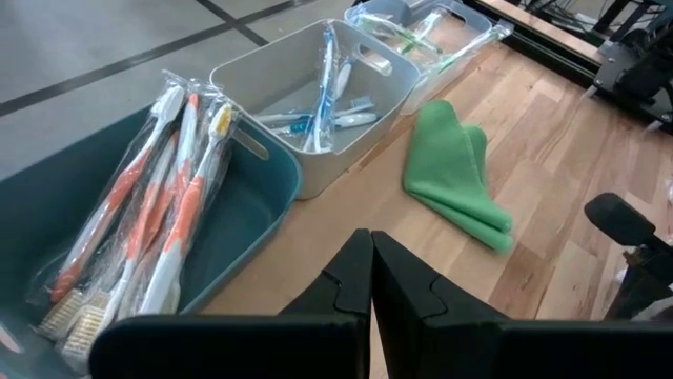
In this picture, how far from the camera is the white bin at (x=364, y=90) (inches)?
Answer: 16.6 inches.
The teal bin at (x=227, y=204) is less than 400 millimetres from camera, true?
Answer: Yes.
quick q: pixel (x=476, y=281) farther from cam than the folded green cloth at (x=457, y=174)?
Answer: No.
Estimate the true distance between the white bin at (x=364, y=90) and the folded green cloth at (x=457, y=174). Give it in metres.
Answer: 0.153 metres.
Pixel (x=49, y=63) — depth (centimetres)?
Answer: 154.1 centimetres.
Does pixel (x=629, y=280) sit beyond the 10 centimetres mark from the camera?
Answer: Yes.
